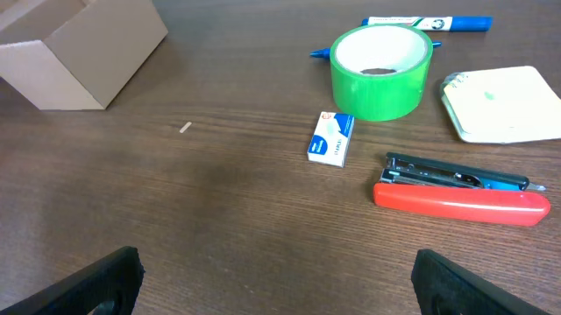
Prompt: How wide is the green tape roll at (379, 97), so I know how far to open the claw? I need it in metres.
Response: 0.082 m

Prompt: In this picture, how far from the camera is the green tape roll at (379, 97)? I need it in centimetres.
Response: 25.2 cm

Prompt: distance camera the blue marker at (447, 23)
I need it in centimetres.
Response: 32.6 cm

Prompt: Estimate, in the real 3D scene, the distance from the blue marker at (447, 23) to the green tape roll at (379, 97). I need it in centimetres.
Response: 16.5 cm

